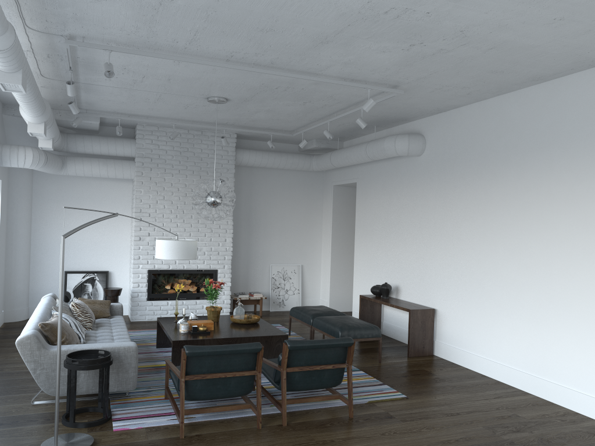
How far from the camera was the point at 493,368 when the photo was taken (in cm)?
583

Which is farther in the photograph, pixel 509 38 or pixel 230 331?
pixel 230 331

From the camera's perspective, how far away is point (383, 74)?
522 cm

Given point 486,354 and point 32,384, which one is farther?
point 486,354

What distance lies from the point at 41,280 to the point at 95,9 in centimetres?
586

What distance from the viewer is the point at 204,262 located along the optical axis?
881 cm

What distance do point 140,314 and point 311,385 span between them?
4.75m

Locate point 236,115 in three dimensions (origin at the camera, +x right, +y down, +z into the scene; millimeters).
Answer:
(-886, -1564, 7518)

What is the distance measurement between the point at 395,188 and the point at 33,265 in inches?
233

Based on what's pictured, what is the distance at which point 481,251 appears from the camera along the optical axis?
20.0ft

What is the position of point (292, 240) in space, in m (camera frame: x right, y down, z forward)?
(-0.10, 0.33, 10.03)

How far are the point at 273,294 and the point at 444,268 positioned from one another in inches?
157

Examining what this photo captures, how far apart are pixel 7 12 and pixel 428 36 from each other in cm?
329

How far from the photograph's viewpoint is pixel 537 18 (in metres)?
3.73

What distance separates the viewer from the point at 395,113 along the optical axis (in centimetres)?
701

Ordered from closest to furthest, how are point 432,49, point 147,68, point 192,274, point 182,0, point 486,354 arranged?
point 182,0, point 432,49, point 147,68, point 486,354, point 192,274

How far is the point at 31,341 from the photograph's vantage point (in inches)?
169

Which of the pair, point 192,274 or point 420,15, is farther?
point 192,274

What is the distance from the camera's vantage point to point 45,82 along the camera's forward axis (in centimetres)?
598

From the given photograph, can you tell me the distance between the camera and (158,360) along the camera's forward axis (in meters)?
6.08

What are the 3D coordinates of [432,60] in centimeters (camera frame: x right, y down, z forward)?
(124, -150, 474)

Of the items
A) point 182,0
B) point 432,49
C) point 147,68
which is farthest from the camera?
point 147,68

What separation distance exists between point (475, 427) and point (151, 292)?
18.7 ft
